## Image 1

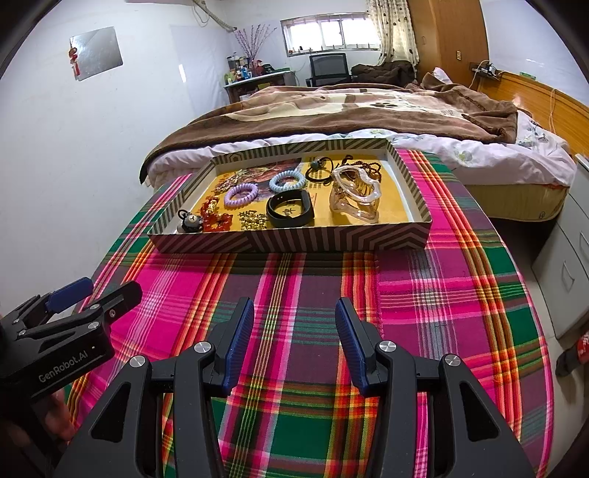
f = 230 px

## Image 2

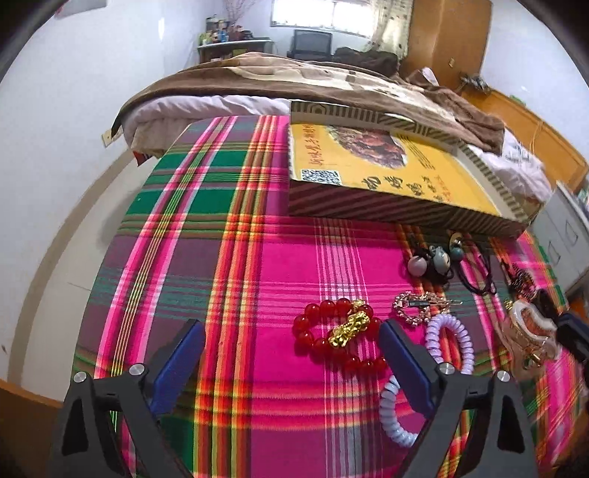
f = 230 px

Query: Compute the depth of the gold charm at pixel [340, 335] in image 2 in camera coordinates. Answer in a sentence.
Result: The gold charm at pixel [340, 335] in image 2 sits about 10.9cm away.
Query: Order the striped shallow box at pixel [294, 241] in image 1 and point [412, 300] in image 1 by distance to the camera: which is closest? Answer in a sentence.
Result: Point [412, 300] in image 1 is in front.
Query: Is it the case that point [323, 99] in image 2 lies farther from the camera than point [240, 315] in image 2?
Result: yes
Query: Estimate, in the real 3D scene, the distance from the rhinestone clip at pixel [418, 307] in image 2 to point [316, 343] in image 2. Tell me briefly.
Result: About 8.0cm apart.
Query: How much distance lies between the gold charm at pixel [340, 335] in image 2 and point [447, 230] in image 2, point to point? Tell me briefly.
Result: approx 17.0cm
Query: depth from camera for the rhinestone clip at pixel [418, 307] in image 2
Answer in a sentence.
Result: Its depth is about 13.9cm.
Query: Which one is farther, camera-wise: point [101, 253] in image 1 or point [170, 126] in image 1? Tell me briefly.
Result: Point [170, 126] in image 1, I'd say.
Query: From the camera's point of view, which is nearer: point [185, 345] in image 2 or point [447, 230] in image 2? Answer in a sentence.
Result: Point [185, 345] in image 2 is in front.
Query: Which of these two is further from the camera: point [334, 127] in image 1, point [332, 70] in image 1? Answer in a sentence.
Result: Point [332, 70] in image 1, it's more distant.
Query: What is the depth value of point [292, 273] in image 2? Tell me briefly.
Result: About 15.2cm.
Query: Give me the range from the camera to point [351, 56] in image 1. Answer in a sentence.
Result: It's about 185.2cm away.
